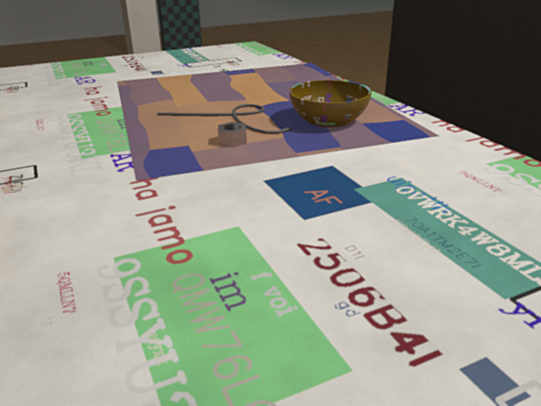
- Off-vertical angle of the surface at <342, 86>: 11°
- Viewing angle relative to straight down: 61°
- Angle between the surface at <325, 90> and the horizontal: 70°
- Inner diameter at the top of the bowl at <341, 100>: 7.7 cm
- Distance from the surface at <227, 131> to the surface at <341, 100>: 14.8 cm
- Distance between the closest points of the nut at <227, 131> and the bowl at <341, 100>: 5.6 cm
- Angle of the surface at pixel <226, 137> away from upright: 0°
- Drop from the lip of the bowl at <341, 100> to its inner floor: 2.3 cm
